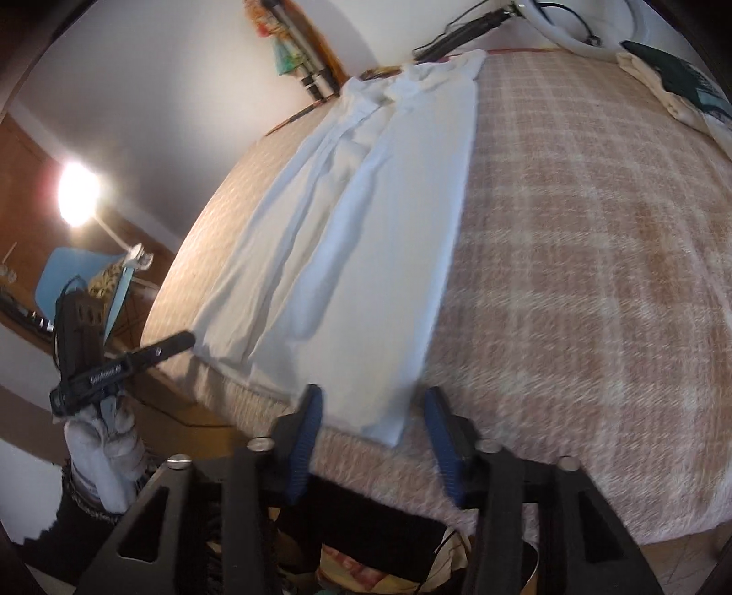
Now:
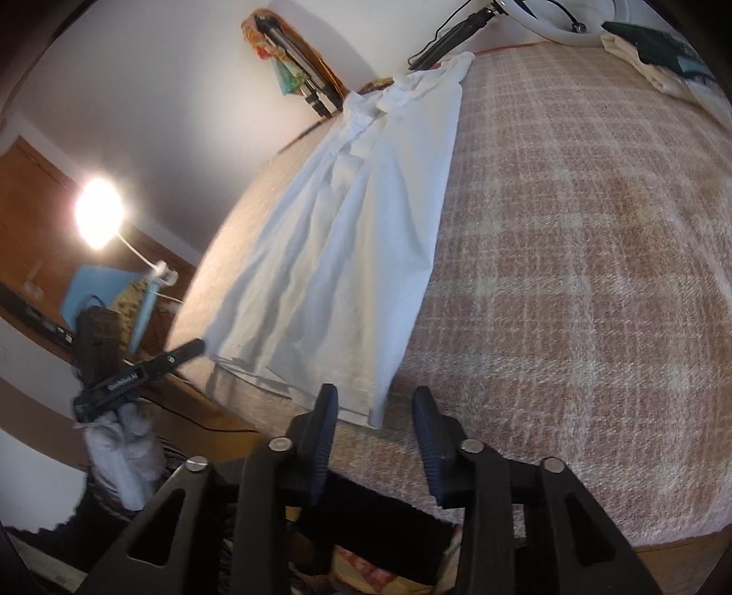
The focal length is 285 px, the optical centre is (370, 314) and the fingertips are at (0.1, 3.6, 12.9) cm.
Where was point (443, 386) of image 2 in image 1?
[478, 403]
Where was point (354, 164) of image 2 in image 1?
[359, 152]
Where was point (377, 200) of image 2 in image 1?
[385, 193]
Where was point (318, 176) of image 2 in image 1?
[317, 162]
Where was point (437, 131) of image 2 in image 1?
[455, 127]
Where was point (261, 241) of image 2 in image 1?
[252, 228]
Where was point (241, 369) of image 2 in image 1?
[231, 368]
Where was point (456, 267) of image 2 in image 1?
[488, 277]
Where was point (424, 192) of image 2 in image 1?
[443, 191]
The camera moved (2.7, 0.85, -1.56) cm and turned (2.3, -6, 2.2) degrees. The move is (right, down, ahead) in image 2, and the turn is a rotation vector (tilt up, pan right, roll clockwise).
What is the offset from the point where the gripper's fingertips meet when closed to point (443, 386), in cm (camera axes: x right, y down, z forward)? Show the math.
Match in image 1: (478, 403)
Lens distortion: too large to triangulate
Depth by eye ≈ 12.1 cm
Right of the camera ≈ 3.2 cm
Down from the camera ≈ 3.2 cm
Offset = (right, down, depth) − fingertips = (3.2, 3.2, 12.1) − (0.1, 3.6, 12.9) = (3.1, -0.4, -0.8) cm
Is that point where the fingertips would close? maybe
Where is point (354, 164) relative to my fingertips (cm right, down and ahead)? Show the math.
Match in image 1: (359, 152)
Lens distortion: large, but it mostly cancels out here
Corrected for the turn = (359, 152) rotated by (-2.3, 6, -2.2) degrees = (383, 167)
Parallax in x = 383 − 354 = 29 px
Pixels from centre = 383 − 370 = 13 px
Depth = (focal length × move right − pixels from centre × move ahead) ÷ parallax = (285 × 2.7 − 13 × (-1.56)) ÷ 29 = (769.5 − (-20.28)) ÷ 29 = 789.78 ÷ 29 = 27.2 cm
Right of the camera ≈ -1.6 cm
Down from the camera ≈ -15.8 cm
Offset = (right, down, depth) − fingertips = (-1.6, -15.8, 27.2) − (0.1, 3.6, 12.9) = (-1.7, -19.4, 14.3) cm
Is that point where the fingertips would close? no
